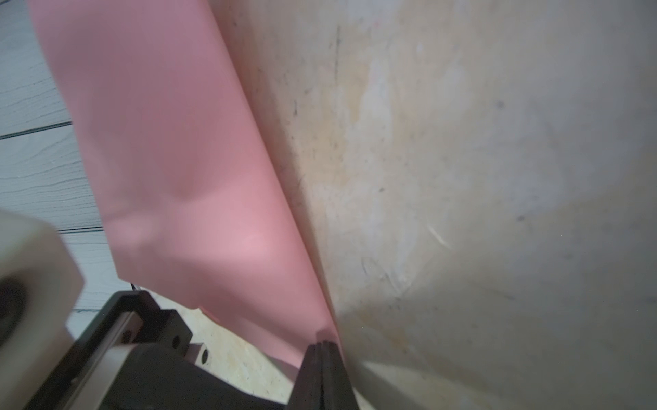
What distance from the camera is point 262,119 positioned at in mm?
86

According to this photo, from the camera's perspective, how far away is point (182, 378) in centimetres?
8.5

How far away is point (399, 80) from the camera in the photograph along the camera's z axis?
2.17 inches

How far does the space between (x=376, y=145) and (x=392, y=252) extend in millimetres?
28

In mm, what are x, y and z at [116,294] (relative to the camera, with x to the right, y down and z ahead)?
(-98, 34, 108)

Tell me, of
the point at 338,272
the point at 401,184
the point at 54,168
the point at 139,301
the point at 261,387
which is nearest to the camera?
the point at 401,184

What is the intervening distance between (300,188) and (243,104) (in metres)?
0.037

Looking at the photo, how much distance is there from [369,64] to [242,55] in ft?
0.171

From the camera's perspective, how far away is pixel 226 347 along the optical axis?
0.181m

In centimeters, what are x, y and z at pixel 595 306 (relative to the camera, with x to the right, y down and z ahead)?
(5.0, 1.5, 4.2)

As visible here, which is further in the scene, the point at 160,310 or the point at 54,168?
the point at 54,168

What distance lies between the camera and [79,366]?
0.278 feet

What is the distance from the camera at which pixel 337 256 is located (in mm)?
80

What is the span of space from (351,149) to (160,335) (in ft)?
0.420

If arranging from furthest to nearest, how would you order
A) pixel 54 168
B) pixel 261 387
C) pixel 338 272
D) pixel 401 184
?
pixel 54 168
pixel 261 387
pixel 338 272
pixel 401 184

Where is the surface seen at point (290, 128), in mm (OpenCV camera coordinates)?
(-12, -29, 80)

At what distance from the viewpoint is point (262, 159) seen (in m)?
0.088

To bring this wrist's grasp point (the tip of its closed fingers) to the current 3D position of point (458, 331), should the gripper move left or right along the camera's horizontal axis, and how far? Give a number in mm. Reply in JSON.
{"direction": "right", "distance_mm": 33}

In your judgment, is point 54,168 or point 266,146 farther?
point 54,168

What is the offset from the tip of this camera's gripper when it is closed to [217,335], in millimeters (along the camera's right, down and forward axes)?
(-87, 39, 92)

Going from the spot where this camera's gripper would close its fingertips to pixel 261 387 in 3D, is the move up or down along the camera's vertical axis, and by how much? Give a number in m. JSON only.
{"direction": "down", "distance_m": 0.053}

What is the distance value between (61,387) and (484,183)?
142mm

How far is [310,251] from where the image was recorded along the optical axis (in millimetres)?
88

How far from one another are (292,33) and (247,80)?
0.93 inches

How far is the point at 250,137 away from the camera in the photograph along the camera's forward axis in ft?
0.288

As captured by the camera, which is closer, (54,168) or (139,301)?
(139,301)

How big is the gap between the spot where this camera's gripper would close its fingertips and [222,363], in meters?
0.148
